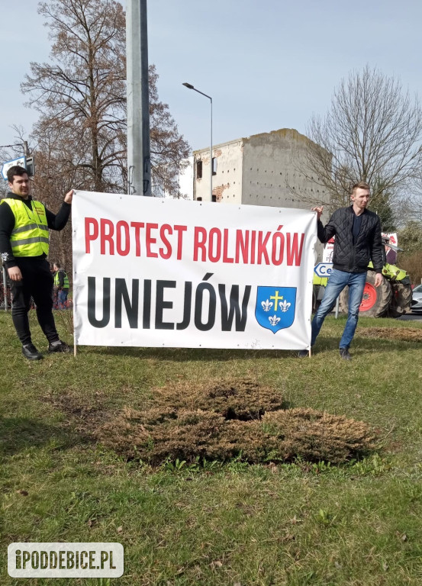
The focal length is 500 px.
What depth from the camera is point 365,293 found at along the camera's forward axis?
13.3m

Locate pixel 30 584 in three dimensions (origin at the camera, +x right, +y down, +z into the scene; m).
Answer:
(-0.77, 1.24, 2.12)

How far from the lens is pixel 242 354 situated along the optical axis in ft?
19.8

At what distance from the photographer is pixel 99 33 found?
24.3 m

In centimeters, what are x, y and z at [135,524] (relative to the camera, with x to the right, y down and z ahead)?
(-38, 116, 249)

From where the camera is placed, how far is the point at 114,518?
2.55m

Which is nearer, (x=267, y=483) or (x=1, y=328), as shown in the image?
(x=267, y=483)

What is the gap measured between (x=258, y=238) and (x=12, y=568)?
4333mm

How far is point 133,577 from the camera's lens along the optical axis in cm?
216

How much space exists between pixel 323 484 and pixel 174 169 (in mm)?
24583

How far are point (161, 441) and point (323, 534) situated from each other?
1265 millimetres

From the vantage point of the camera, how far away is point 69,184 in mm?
23984

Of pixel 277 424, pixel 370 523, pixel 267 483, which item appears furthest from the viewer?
pixel 277 424

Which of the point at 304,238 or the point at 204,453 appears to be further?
the point at 304,238

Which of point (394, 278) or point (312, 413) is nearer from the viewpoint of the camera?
point (312, 413)

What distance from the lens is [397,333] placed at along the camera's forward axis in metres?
8.33

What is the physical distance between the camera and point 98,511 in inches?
103

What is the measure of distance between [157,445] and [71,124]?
76.9ft

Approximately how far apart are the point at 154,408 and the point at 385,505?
187 centimetres

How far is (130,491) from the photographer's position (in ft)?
9.23

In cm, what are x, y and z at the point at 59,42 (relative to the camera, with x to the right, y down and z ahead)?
(-731, -1213, 2411)

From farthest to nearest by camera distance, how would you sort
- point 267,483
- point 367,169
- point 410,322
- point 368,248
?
point 367,169, point 410,322, point 368,248, point 267,483

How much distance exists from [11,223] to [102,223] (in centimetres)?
93
